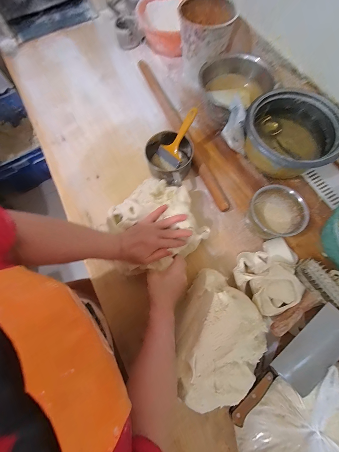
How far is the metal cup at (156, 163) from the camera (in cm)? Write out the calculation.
Opposite edges: (168, 130), (169, 185)
True span parallel to the image plane ≈ 15.9 cm
Apparent span = √((169 − 168)² + (185 − 130)²) = 55 px
Focal length ≈ 200 px
Depth = focal length × true span ÷ apparent span = 200 × 15.9 ÷ 55 = 57.8 cm
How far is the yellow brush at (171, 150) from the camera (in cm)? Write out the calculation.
Opposite edges: (193, 107), (173, 170)
True span parallel to the image plane ≈ 18.7 cm
Apparent span = √((193 − 173)² + (170 − 107)²) = 66 px
Depth = focal length × true span ÷ apparent span = 200 × 18.7 ÷ 66 = 56.7 cm
